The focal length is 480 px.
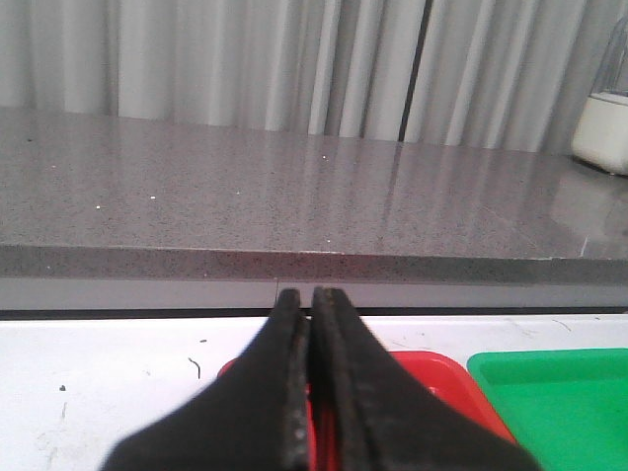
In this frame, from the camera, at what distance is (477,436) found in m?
0.065

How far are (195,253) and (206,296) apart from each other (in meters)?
0.066

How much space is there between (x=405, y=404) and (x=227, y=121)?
117.0 centimetres

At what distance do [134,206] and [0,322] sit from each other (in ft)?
0.665

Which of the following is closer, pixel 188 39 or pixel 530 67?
pixel 188 39

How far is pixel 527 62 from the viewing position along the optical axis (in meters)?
1.272

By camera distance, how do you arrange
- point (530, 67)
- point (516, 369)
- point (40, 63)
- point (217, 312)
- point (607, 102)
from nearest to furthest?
point (516, 369) < point (217, 312) < point (40, 63) < point (607, 102) < point (530, 67)

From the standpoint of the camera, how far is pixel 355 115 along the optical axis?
1227 mm

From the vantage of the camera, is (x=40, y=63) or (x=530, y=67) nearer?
(x=40, y=63)

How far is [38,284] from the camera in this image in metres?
0.558

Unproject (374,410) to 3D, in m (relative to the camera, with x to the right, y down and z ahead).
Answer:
(0.009, 0.025, 0.071)

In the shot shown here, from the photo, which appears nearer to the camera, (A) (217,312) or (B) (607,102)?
(A) (217,312)

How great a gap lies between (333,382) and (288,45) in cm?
113.9

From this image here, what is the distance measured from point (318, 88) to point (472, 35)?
0.404 m

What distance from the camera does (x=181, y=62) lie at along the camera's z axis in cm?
112.1

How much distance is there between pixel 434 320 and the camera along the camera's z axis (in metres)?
0.671

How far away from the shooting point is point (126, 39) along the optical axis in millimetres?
1044

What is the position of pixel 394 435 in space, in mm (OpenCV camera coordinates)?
(10, 26, 64)

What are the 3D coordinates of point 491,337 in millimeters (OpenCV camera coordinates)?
(234, 134, 650)

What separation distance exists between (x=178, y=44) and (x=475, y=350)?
91.7 cm

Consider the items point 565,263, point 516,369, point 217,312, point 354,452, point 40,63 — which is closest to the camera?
point 354,452

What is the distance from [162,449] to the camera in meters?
0.059

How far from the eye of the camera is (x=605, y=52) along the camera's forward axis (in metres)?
1.277
